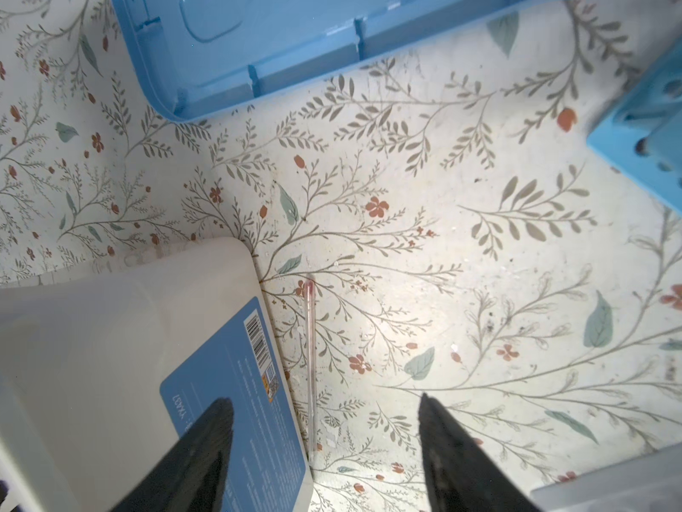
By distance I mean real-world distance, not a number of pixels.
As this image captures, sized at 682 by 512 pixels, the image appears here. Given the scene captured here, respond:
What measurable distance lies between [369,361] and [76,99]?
35.1 cm

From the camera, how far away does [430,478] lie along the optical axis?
8.8 centimetres

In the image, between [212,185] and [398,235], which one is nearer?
[398,235]

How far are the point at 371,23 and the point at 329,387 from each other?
26.0 cm

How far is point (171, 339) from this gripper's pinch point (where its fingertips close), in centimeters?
10.5

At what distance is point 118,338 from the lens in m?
0.127

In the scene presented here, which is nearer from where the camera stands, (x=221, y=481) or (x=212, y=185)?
(x=221, y=481)

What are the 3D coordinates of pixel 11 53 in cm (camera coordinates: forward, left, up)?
(26.3, 32.9, 18.9)

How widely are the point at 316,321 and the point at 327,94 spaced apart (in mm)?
164

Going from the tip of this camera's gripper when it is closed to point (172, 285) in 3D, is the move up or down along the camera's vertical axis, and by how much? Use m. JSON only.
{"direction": "up", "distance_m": 0.033}

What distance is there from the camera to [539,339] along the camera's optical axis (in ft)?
0.630

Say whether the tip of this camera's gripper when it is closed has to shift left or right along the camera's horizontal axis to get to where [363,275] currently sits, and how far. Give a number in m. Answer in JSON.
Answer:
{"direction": "right", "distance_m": 0.022}

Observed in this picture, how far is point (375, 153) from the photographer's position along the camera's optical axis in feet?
0.614

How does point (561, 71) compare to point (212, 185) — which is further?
point (212, 185)

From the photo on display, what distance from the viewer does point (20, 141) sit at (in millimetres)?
302

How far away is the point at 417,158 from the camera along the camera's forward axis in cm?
18.0

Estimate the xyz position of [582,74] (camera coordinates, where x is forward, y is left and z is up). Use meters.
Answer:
(0.145, -0.117, 0.083)

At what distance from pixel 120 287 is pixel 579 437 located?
29.5cm

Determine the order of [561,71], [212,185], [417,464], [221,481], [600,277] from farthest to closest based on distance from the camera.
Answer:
[417,464] → [212,185] → [600,277] → [561,71] → [221,481]

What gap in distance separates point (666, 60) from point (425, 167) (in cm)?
10.5

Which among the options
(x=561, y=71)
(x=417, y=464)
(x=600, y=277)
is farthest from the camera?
(x=417, y=464)

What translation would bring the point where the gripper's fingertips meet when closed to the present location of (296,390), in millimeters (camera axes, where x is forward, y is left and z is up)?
(189, 38, -76)

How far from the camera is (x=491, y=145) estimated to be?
16.6 centimetres

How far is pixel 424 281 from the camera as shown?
205 millimetres

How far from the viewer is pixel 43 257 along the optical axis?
361 millimetres

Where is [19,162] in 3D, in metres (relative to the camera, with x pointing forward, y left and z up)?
(0.314, 0.377, 0.103)

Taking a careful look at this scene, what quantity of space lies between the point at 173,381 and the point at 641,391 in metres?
0.272
